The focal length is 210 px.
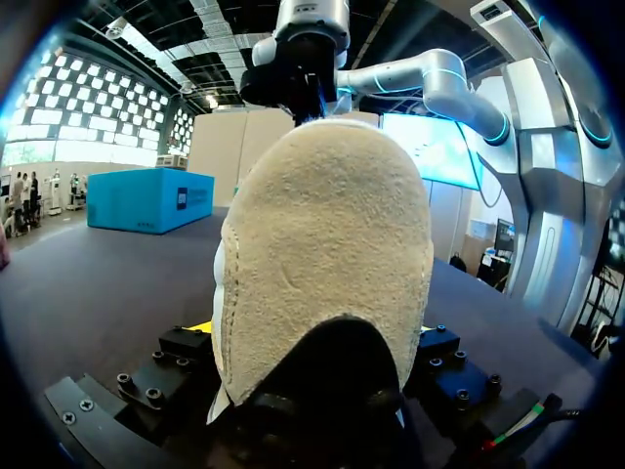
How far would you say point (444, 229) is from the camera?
224.3cm

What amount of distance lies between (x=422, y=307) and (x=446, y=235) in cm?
279.5

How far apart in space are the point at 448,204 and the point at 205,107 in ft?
22.308

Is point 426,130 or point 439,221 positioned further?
point 439,221

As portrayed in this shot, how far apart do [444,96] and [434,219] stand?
2.277 m

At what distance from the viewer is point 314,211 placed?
60mm

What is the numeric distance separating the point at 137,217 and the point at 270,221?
463mm

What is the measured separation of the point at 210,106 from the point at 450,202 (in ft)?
21.762

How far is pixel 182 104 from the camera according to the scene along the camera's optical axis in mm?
4465

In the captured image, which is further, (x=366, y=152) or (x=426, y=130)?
(x=426, y=130)

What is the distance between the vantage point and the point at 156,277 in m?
0.188

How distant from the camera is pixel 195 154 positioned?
225.6 cm

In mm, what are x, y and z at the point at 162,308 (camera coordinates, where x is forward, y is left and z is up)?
(141, 131, -61)

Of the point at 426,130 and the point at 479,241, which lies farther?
the point at 479,241

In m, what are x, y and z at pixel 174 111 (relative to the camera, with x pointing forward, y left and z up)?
(4.374, 4.165, 3.894)

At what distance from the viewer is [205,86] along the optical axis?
4061 millimetres

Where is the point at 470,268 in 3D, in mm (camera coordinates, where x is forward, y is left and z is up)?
(2171, -2161, -390)

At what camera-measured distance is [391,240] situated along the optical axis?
2.36 inches

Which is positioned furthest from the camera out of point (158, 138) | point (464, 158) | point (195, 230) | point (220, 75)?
point (158, 138)

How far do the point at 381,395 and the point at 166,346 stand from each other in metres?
0.089

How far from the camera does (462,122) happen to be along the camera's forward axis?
0.373 m

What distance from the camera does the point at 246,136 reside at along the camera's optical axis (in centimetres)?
219.6

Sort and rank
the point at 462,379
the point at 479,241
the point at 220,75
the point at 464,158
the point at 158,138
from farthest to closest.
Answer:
the point at 158,138, the point at 220,75, the point at 479,241, the point at 464,158, the point at 462,379
